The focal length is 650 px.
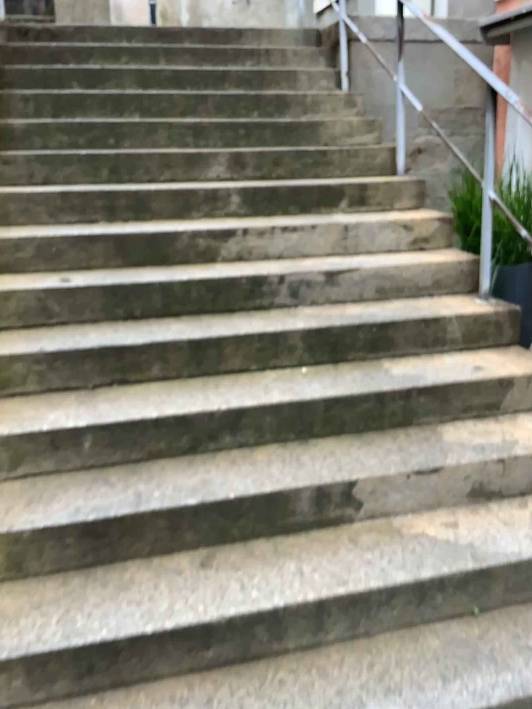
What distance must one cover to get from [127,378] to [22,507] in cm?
61

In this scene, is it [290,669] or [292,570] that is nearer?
[290,669]

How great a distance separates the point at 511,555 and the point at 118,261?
1.98m

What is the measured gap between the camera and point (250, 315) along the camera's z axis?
2.78 metres

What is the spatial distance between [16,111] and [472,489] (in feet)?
10.7

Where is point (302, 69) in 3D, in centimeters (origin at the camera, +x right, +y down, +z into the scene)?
(25, -202, 452)

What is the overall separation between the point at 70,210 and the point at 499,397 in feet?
7.05

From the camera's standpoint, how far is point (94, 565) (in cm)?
195

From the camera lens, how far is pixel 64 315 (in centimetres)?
261

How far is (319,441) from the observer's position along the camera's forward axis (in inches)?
90.4

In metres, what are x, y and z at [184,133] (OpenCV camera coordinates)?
(-0.48, -1.31, 3.80)

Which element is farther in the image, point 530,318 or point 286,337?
point 530,318

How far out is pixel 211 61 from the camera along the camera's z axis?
453 centimetres

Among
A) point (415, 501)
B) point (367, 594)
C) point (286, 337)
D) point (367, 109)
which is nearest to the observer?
point (367, 594)

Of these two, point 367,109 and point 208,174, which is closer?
point 208,174

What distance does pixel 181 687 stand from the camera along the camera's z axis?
5.66 ft

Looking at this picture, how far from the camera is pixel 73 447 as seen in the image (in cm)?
222

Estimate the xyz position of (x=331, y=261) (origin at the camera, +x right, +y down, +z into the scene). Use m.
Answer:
(0.32, -0.45, 3.10)

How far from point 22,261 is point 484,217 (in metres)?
2.15

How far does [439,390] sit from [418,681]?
1131 millimetres

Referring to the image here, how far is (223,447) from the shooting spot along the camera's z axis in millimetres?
2275

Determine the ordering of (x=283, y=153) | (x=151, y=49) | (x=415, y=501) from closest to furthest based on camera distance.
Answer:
(x=415, y=501) → (x=283, y=153) → (x=151, y=49)

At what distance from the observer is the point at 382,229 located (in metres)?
3.32
